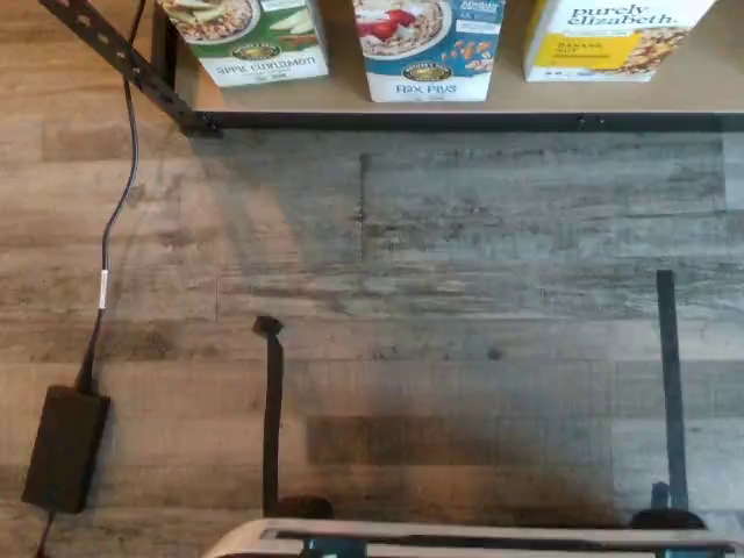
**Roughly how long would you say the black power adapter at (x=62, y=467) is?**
14.1 centimeters

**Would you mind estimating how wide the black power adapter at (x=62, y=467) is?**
7.4 centimeters

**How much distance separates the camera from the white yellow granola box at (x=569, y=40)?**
65.8 centimeters

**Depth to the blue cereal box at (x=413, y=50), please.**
65.2 centimeters

